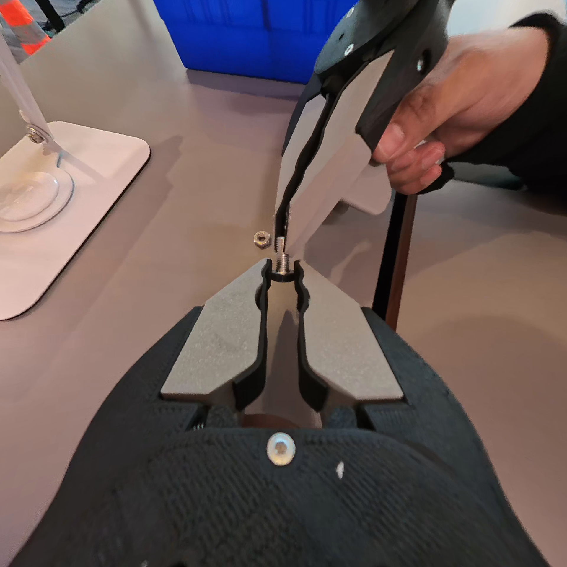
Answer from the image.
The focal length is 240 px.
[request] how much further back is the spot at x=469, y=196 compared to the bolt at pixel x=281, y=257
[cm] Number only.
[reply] 9.3
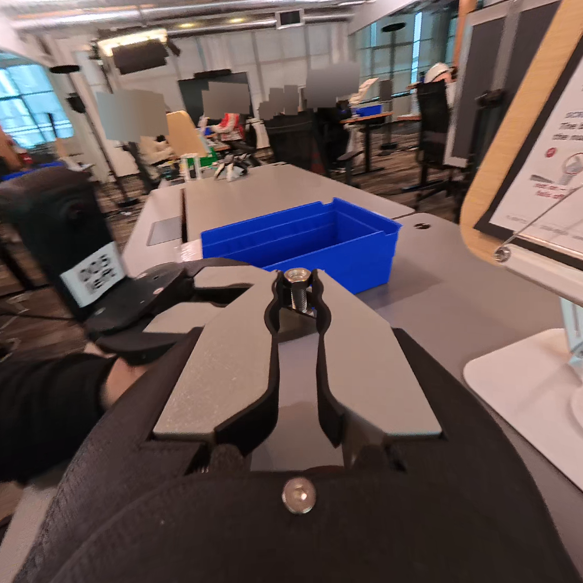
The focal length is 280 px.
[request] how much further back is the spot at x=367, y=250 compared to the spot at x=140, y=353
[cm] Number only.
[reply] 26.3
